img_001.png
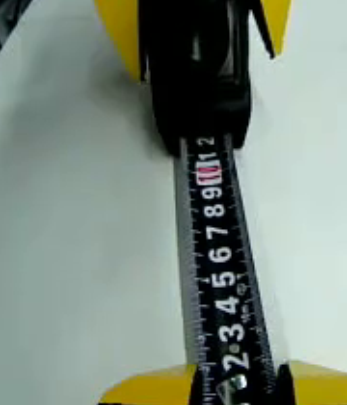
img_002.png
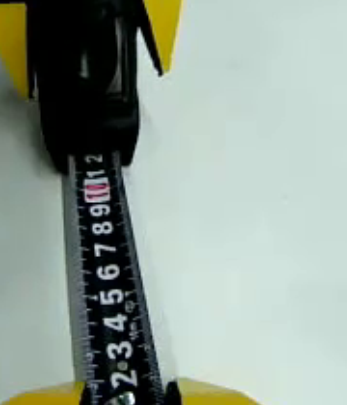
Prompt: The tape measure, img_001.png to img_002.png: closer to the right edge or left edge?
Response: left edge

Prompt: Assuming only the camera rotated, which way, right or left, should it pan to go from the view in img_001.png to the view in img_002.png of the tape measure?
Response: right

